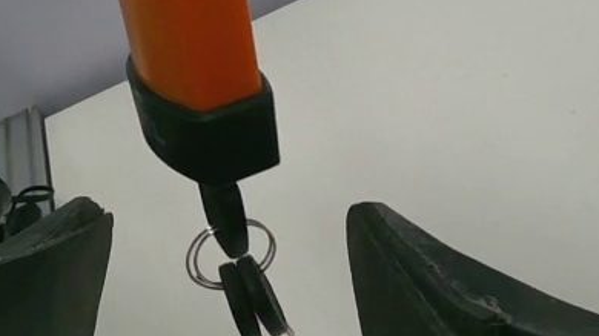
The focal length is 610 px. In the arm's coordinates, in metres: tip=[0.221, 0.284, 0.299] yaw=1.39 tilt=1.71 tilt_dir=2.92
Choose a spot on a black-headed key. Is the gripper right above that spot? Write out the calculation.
Black-headed key: pixel (246, 295)
Spot straight below the gripper: (227, 211)
Error right in the picture ≈ -0.001 m
Error up in the picture ≈ -0.013 m
Picture right, in the arm's axes = (cos(yaw), sin(yaw)) = (cos(1.39), sin(1.39)) = (0.180, 0.984)
Picture up, in the arm's axes = (-sin(yaw), cos(yaw)) = (-0.984, 0.180)
Move = error right * picture right + error up * picture up = -0.001 * (0.180, 0.984) + (-0.013) * (-0.984, 0.180) = (0.013, -0.003) m
Goal = tip + move = (0.221, 0.284) + (0.013, -0.003) = (0.234, 0.281) m
Length of the move = sqrt(0.013^2 + (-0.003)^2) = 0.013 m
Lined up (within 0.02 m)? 0.013 < 0.02, so yes
